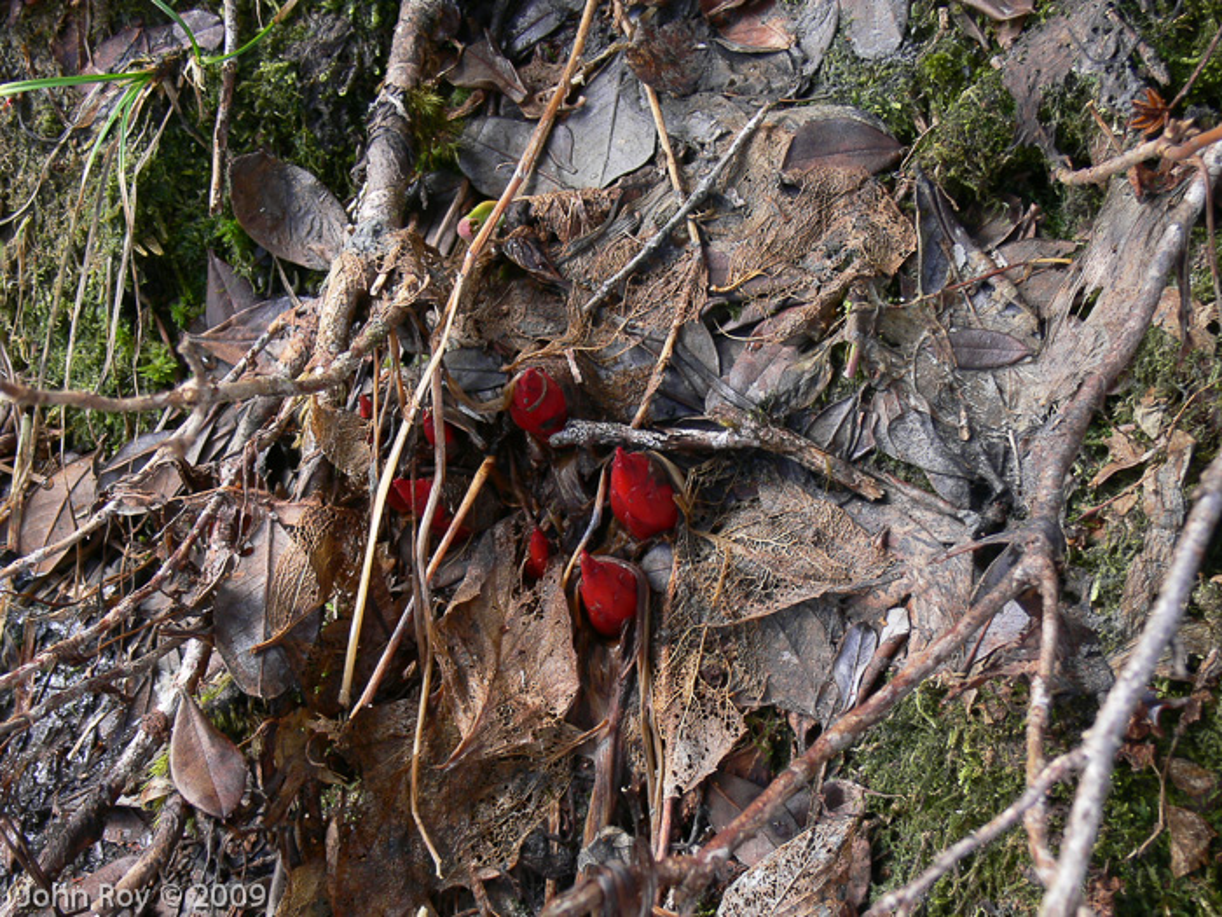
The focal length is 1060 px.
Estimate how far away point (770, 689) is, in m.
0.221
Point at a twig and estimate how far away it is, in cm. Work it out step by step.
Position in the image: (723, 441)
Opposite edges: (556, 434), (880, 489)
Apparent size = sqrt((880 - 556)**2 + (489 - 434)**2) = 329 px
Real size ~ 7.1 cm
Depth = focal length * real size / apparent size = 1060 * 7.1 / 329 = 22.9 cm
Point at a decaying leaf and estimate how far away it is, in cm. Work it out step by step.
Position in the image: (507, 655)
Opposite edges: (503, 523), (510, 753)
Apparent size = sqrt((510 - 503)**2 + (753 - 523)**2) = 230 px
Real size ~ 5.0 cm
Depth = focal length * real size / apparent size = 1060 * 5.0 / 230 = 23.0 cm
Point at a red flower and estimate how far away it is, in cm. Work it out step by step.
Position in the image: (641, 495)
Opposite edges: (618, 449), (659, 531)
Apparent size = sqrt((659 - 618)**2 + (531 - 449)**2) = 92 px
Real size ~ 2.0 cm
Depth = focal length * real size / apparent size = 1060 * 2.0 / 92 = 23.0 cm
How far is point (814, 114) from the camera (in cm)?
24.7
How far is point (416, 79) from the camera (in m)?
0.264
